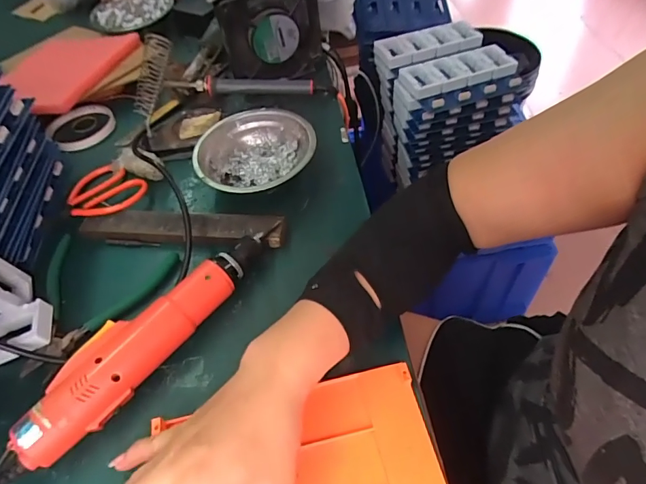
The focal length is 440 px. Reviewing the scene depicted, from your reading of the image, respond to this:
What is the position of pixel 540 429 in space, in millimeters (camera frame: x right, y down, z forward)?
(169, 146, 340)

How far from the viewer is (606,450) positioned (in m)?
0.214

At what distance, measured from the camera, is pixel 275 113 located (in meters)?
0.508

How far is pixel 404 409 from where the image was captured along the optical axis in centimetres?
32.1

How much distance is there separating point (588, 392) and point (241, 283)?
277 mm

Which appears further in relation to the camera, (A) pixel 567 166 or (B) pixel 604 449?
(A) pixel 567 166

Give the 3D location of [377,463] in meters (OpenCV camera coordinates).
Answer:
(0.038, 0.154, 0.306)

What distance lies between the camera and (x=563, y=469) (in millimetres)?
307

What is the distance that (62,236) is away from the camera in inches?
17.80

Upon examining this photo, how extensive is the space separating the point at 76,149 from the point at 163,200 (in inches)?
6.28

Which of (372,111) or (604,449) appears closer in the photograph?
(604,449)

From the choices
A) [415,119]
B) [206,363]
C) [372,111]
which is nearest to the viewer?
[206,363]

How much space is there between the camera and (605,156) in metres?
0.251

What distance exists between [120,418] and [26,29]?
0.829 meters

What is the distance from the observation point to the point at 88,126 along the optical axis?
0.589 meters

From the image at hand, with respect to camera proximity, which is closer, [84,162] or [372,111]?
[84,162]

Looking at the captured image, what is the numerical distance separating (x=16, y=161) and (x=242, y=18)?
29.8 centimetres

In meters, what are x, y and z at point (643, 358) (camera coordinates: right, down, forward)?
(0.151, 0.055, 0.207)

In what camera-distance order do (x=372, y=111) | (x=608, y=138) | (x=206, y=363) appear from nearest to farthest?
(x=608, y=138)
(x=206, y=363)
(x=372, y=111)

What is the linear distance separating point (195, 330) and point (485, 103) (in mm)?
513

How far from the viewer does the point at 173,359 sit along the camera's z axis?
36.4cm

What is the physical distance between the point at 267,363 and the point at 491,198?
8.02 inches

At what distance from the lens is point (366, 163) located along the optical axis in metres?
0.921
